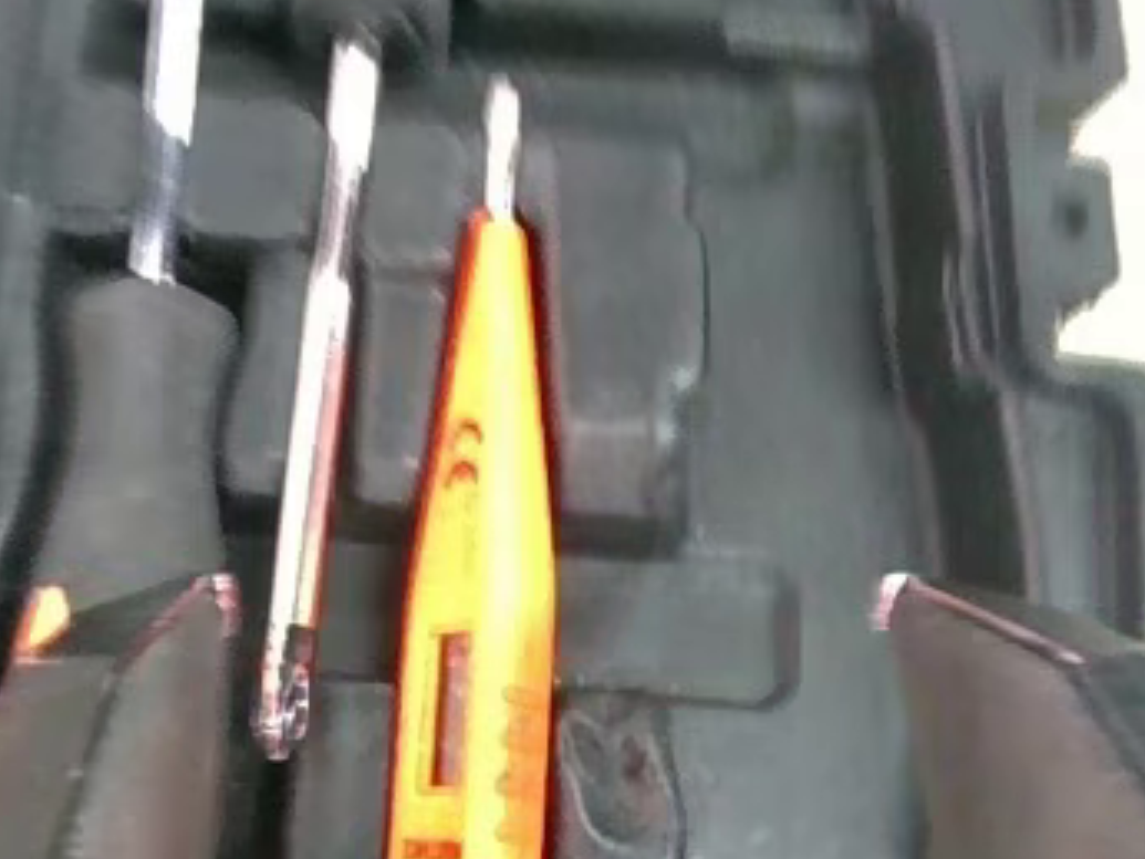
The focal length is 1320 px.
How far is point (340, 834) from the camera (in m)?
0.147
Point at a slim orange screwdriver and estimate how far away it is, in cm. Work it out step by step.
Pixel: (479, 618)
Opposite edges: (406, 611), (552, 619)
Size in the image = √((552 - 406)² + (619 - 611)²) = 146 px
Actual size ≈ 1.7 cm
Distance = focal length · actual size / size in the image = 1320 · 1.7 / 146 = 15.4 cm
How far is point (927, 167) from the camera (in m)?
0.173
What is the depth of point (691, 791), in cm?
15.9
